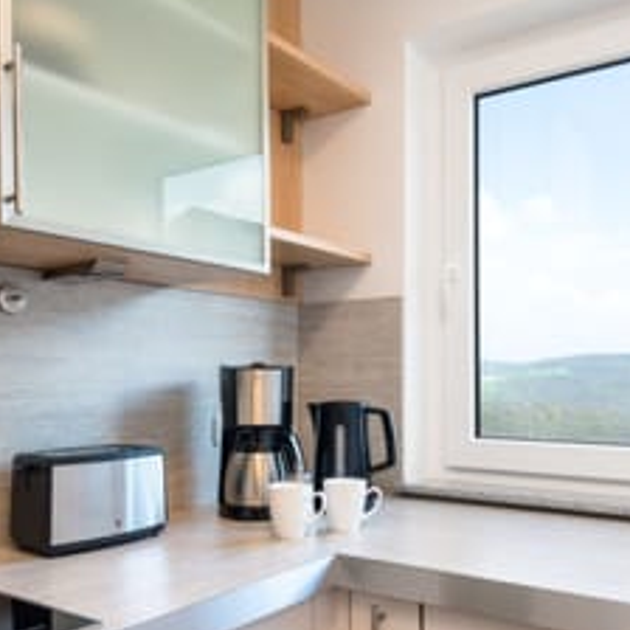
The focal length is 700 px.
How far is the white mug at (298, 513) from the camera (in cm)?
124.6
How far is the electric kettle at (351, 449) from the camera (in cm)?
155.1
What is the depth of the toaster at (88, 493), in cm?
116.7
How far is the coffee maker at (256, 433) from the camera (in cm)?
144.4
